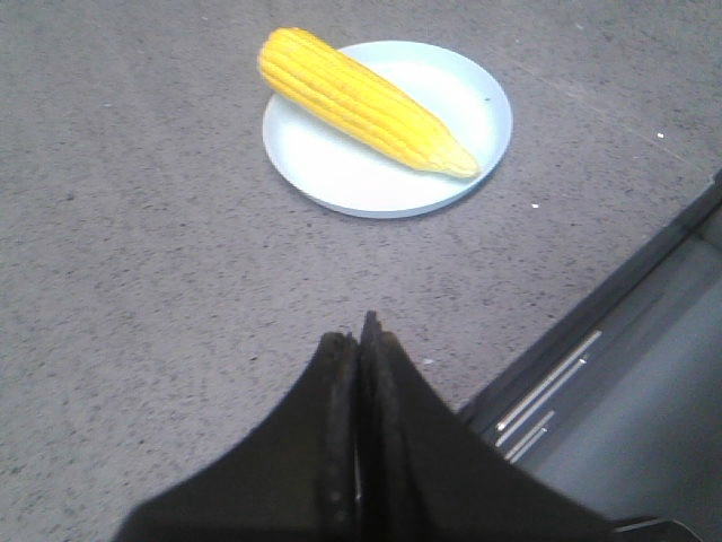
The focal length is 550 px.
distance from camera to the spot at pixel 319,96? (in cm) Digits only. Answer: 39.3
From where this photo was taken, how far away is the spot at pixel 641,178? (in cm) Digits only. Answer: 38.5
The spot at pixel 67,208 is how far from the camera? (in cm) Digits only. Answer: 40.8
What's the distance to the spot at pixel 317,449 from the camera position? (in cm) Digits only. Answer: 7.2
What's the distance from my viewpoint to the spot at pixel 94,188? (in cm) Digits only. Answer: 41.8
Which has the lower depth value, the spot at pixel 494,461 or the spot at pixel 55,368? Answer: spot at pixel 494,461
